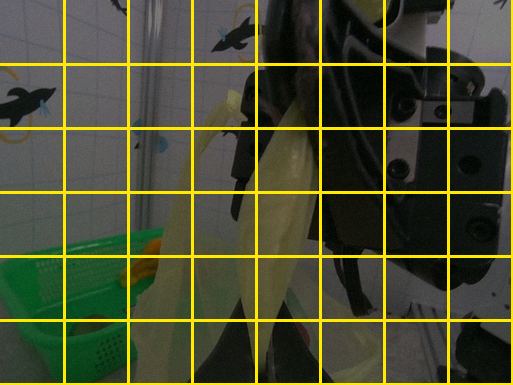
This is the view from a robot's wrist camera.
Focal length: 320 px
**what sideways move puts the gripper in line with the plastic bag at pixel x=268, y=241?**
0.2 centimetres to the right.

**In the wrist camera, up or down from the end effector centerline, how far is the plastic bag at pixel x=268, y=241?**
3.0 centimetres up.

